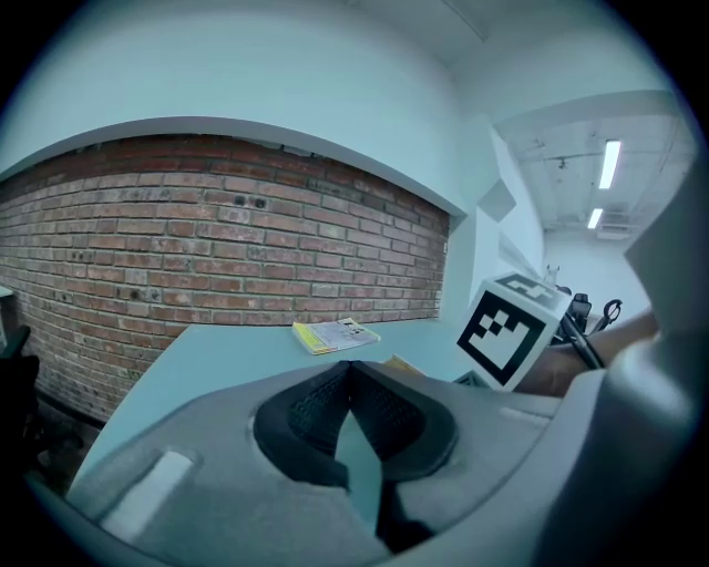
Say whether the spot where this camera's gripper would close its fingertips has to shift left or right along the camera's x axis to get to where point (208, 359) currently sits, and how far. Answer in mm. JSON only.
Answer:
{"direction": "left", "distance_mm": 349}

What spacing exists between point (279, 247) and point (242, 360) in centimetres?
38.5

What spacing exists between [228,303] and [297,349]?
0.300 m

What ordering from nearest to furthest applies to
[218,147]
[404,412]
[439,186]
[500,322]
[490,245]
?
[404,412] < [500,322] < [218,147] < [439,186] < [490,245]

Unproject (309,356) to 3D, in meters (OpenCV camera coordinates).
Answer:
(-0.113, 0.205, 0.425)

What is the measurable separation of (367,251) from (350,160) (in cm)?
38.4

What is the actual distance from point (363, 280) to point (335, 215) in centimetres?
30.5

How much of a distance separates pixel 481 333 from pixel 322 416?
0.395 feet

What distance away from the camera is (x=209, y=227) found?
448 millimetres

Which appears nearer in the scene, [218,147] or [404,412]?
[404,412]

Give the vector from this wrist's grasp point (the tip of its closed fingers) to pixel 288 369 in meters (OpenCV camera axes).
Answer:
(-0.155, 0.154, 0.242)

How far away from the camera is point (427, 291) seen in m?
0.952

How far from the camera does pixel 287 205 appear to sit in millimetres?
557

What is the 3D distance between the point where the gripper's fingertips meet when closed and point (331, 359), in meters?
0.358

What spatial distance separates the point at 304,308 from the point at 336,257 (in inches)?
9.40

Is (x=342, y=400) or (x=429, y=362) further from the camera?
(x=429, y=362)

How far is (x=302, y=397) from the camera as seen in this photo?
0.214ft

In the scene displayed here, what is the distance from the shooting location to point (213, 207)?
44.3 cm

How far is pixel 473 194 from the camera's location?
0.810 metres

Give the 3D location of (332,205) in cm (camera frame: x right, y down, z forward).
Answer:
(-7.4, -30.3, 63.3)

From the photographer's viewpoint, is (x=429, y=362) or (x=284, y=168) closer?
(x=429, y=362)

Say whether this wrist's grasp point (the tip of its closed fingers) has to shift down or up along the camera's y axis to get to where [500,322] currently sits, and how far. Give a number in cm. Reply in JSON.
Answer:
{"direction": "up", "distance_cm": 2.4}

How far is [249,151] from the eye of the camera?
1.506 feet

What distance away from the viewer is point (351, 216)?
67.6cm

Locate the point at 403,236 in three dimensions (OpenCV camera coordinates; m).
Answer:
(0.267, -0.228, 0.817)

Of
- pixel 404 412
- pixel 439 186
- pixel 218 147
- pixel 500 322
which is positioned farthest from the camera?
pixel 439 186

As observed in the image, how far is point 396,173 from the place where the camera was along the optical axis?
612mm
